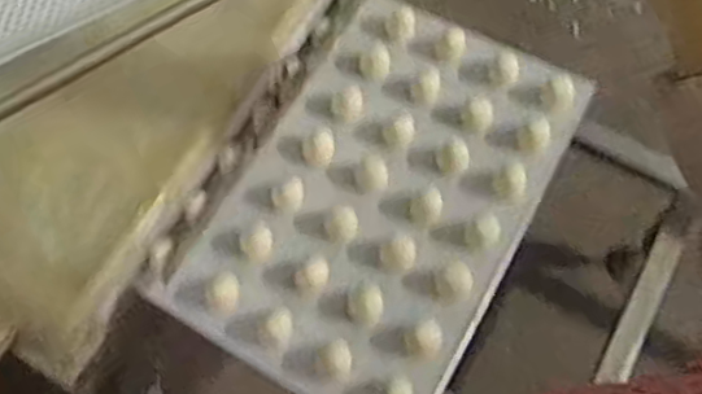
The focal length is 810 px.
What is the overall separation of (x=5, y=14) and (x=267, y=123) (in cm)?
103.5

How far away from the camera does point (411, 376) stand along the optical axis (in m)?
1.23

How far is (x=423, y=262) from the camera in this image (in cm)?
130.7

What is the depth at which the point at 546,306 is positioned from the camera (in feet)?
5.89

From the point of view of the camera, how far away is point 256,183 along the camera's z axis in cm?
133.0

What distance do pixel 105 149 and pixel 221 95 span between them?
0.251 feet

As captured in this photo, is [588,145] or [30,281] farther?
[588,145]

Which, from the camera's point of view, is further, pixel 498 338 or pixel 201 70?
pixel 498 338

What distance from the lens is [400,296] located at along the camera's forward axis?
51.59 inches

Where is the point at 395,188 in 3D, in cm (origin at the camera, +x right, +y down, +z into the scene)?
(6.9, -1.5, 136.3)

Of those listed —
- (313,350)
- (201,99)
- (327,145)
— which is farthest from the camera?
(327,145)

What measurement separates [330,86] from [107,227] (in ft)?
3.41

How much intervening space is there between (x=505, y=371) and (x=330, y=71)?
2.565ft

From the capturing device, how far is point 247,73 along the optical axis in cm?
49.1

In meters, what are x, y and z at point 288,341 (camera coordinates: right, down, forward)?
(-0.096, 0.215, 1.224)

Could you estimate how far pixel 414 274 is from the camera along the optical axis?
51.53 inches

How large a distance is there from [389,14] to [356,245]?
0.44m

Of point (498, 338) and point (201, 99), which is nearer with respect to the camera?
point (201, 99)

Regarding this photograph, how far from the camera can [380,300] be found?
1.25 metres

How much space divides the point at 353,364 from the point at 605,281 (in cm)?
74.7

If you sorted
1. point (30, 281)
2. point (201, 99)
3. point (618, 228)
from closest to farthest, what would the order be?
point (30, 281)
point (201, 99)
point (618, 228)

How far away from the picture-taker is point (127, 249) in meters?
0.45

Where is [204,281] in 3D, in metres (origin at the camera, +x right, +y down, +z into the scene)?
(-0.234, 0.134, 1.274)
